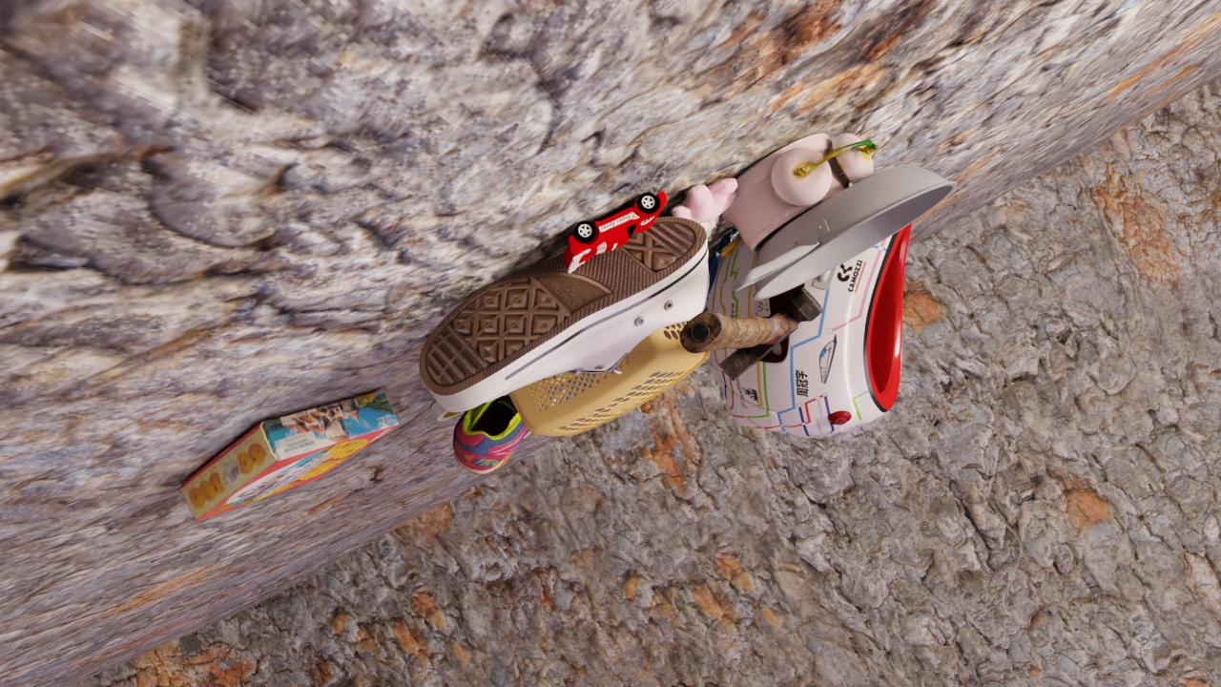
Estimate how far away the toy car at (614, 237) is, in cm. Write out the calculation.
Opposite edges: (563, 254), (667, 198)
True size ≈ 9.0 cm
Size in pixels = √((667 - 563)² + (254 - 198)²) = 118 px
Focal length ≈ 880 px
Depth = focal length · true size / size in pixels = 880 · 9.0 / 118 = 67.1 cm
